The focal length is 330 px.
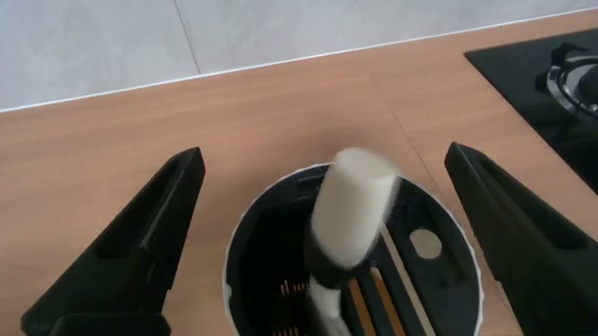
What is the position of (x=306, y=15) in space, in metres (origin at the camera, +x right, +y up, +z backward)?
(0.014, 0.278, -0.597)

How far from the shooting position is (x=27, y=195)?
45.1cm

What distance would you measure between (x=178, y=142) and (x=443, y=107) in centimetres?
44.0

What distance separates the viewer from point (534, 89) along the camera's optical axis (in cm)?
57.1

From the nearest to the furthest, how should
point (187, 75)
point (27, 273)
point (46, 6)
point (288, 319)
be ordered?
point (288, 319) → point (27, 273) → point (46, 6) → point (187, 75)

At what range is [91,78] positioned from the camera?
1.970 feet

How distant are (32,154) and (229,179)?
316 mm

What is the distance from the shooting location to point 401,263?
0.597 feet

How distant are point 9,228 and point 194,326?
0.949 ft

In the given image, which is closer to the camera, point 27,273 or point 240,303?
point 240,303

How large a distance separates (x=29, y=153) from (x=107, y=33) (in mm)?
228

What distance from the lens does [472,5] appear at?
667mm

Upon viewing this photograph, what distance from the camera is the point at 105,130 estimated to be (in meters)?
0.532

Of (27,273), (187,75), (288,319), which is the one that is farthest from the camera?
(187,75)

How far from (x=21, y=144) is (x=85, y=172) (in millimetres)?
141

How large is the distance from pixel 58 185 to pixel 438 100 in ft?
2.002

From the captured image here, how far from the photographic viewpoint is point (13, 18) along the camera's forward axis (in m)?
0.500

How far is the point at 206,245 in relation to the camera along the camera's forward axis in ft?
1.309

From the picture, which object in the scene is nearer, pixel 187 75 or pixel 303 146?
pixel 303 146

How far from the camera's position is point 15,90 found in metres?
0.585

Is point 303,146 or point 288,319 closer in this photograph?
point 288,319

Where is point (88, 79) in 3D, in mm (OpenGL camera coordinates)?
(-385, 163, -600)

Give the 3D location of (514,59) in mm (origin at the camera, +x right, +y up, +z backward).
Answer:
(426, 216, -639)
